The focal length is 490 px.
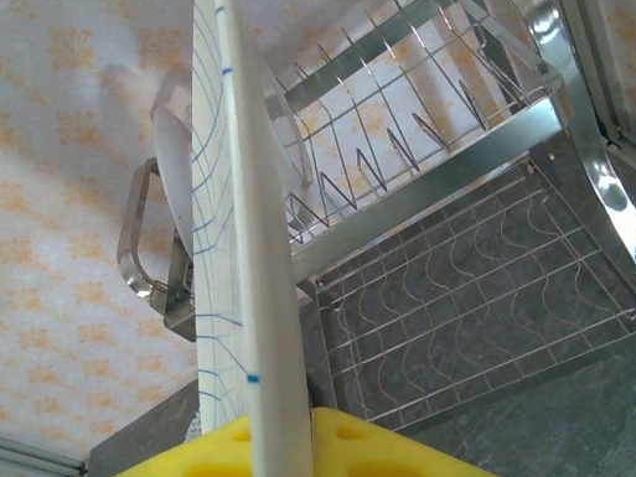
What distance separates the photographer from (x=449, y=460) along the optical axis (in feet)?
0.232

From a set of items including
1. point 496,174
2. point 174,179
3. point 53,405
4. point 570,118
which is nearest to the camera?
point 570,118

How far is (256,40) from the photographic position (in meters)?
0.566

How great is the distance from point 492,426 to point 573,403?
0.300 ft

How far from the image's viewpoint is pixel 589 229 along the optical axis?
0.587 metres

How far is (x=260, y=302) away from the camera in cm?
6.0

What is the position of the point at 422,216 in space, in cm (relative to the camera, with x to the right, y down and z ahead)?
(16.1, -3.4, 75.7)

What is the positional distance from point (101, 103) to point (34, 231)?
21.8cm

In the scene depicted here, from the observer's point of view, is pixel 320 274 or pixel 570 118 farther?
pixel 320 274

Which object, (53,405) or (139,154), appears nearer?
(139,154)

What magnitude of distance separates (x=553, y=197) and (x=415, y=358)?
27.7 cm

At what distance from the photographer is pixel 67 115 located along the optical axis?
22.36 inches

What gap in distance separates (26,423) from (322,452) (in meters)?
1.052

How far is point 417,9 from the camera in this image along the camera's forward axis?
1.641ft

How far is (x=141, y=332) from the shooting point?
2.693ft

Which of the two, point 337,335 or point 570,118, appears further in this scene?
point 337,335

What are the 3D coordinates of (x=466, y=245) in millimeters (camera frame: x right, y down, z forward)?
(206, 11, 679)

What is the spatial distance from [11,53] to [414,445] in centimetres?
60.5

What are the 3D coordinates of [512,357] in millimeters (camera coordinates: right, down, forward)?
(223, 137, 557)

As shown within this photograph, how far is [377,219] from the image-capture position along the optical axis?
35.4 cm

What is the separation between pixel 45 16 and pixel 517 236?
1.999 ft

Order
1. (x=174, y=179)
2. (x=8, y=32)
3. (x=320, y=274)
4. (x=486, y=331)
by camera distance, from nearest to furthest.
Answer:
(x=174, y=179), (x=8, y=32), (x=486, y=331), (x=320, y=274)

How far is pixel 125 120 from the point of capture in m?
0.589
